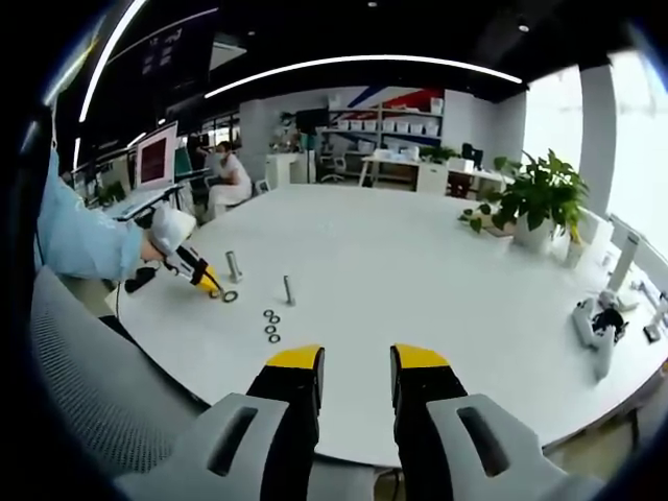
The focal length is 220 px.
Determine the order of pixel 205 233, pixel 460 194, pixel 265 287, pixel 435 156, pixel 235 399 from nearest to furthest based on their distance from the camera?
pixel 235 399
pixel 265 287
pixel 205 233
pixel 435 156
pixel 460 194

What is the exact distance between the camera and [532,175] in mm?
527

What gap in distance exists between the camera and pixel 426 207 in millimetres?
907

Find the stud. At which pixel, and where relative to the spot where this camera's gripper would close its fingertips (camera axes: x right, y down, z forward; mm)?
(234, 265), offset (-253, -19, 288)

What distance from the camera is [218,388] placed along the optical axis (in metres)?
0.212

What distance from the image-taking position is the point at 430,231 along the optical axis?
26.68 inches

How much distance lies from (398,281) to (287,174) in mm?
3794

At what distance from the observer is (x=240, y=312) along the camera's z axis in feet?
1.149

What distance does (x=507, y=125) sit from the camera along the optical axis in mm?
3308

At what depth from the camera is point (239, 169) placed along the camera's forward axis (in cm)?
219.8

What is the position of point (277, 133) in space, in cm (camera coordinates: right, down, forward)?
(-199.6, -316.2, 522.4)

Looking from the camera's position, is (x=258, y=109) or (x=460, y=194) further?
(x=258, y=109)

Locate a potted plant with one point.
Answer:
(538, 198)

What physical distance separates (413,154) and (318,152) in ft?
9.270

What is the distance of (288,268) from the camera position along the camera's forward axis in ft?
1.576

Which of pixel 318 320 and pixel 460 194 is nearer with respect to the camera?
pixel 318 320

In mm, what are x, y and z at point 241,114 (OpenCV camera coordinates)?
(-3272, -4051, 5166)

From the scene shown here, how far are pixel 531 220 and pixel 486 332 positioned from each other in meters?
0.439

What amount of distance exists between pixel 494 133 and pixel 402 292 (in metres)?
5.782
